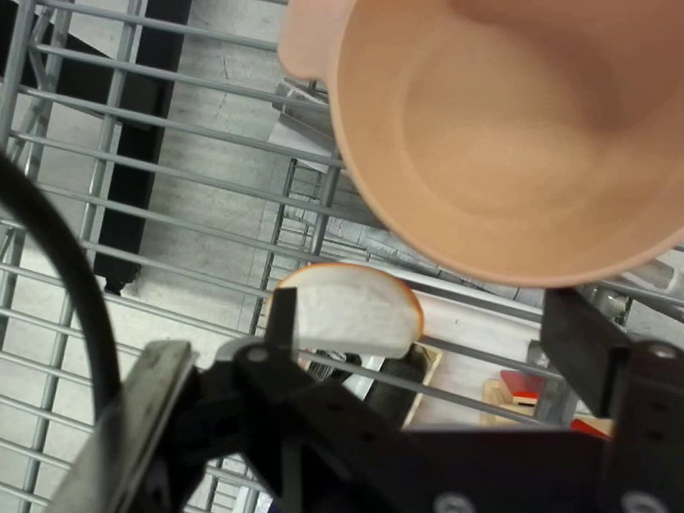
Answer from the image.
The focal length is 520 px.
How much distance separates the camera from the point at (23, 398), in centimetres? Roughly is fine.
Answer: approximately 102 cm
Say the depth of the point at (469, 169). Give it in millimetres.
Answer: approximately 193 mm
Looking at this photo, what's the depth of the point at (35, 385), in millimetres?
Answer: approximately 1014 mm
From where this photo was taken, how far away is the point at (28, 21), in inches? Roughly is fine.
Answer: approximately 9 in
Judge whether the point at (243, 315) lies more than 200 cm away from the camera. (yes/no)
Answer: no
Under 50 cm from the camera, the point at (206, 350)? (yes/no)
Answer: no
